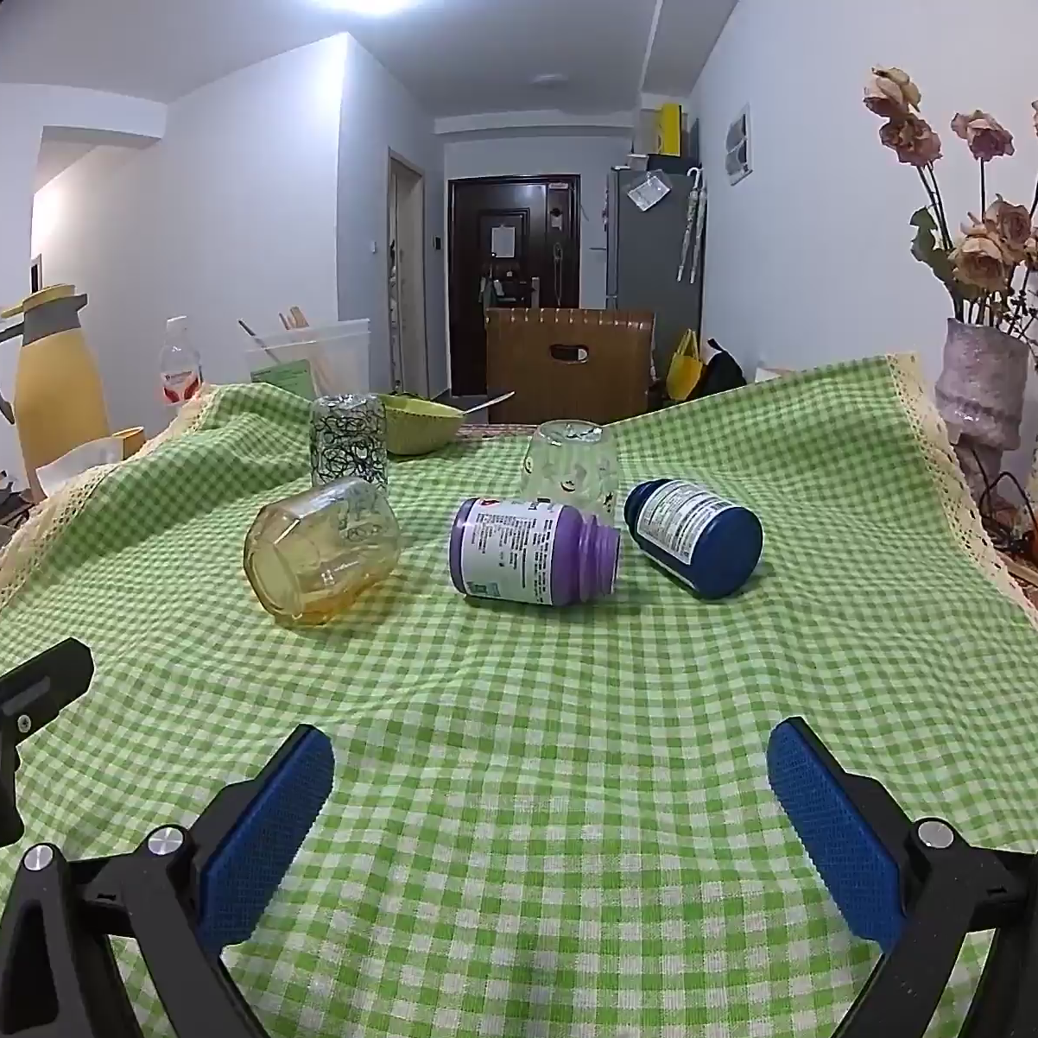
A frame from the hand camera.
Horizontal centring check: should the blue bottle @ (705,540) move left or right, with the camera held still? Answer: left
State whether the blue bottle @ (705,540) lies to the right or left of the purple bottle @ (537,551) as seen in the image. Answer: right
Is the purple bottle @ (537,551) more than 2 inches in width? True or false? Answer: True
